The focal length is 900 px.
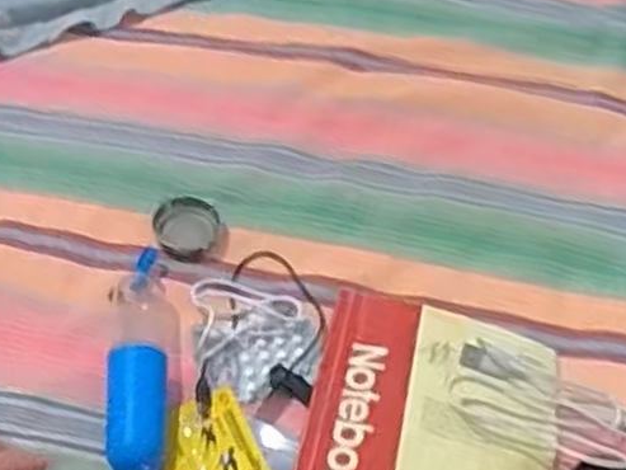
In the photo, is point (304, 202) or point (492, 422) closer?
point (492, 422)

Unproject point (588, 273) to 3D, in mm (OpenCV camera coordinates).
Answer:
(184, 26, 642)

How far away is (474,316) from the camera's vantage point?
0.602 m

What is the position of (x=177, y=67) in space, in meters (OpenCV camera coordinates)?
(-0.112, -0.137, 0.725)

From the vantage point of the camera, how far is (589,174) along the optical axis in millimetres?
708

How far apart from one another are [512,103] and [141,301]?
35.8 cm

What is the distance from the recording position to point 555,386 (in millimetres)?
567

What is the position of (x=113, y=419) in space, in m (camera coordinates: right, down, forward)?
(-0.112, 0.104, 0.494)

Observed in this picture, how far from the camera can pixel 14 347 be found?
0.547m

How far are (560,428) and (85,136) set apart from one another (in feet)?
1.245

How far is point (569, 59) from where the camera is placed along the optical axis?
0.795m

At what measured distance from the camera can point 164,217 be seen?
0.605 m

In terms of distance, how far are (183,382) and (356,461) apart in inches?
4.40

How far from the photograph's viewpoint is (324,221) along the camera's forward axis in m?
0.643

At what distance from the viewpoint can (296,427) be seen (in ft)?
1.721

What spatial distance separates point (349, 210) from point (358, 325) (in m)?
0.112

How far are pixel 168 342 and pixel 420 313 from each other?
0.527ft

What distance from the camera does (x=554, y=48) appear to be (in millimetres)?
804

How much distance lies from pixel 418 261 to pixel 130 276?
0.198m

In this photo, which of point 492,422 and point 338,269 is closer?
point 492,422
